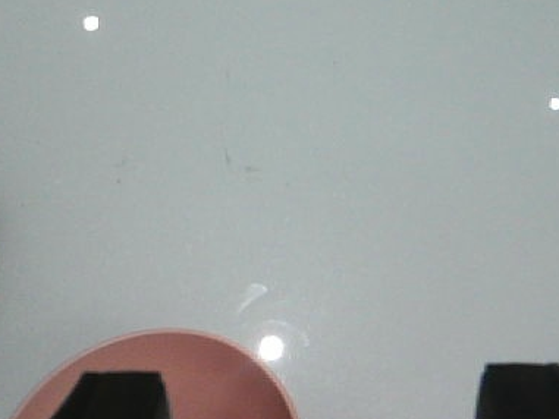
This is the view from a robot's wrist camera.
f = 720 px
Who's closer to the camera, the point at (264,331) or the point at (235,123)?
The point at (264,331)

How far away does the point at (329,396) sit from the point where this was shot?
About 389 mm

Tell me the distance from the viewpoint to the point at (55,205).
About 492 mm

